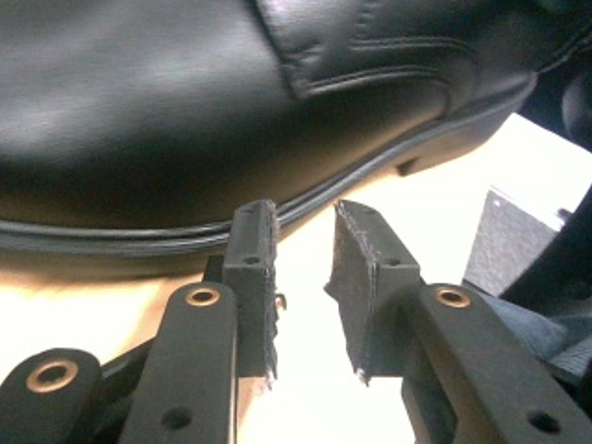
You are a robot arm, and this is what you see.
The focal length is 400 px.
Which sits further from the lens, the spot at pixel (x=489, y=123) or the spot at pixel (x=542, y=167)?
the spot at pixel (x=542, y=167)

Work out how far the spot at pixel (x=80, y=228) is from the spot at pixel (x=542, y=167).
approximately 1219 millimeters

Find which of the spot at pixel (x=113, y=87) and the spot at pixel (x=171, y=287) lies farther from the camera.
the spot at pixel (x=171, y=287)

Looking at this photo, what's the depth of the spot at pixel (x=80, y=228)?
approximately 114 millimeters

